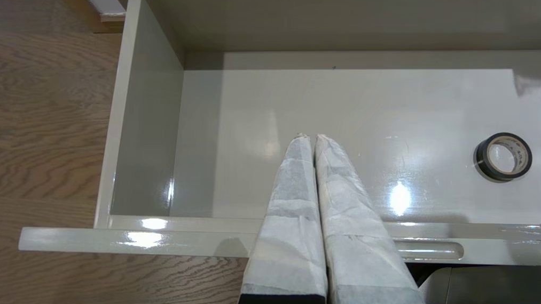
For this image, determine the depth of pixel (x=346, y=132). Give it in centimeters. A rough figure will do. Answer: 48 cm
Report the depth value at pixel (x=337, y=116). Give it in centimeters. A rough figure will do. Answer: 49 cm
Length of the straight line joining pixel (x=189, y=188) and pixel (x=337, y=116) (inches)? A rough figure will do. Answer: 9 in
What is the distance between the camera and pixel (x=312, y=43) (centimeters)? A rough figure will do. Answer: 50 cm
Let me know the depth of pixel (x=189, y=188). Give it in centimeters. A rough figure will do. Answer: 46 cm
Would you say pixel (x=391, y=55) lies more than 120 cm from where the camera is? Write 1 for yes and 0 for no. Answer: 0
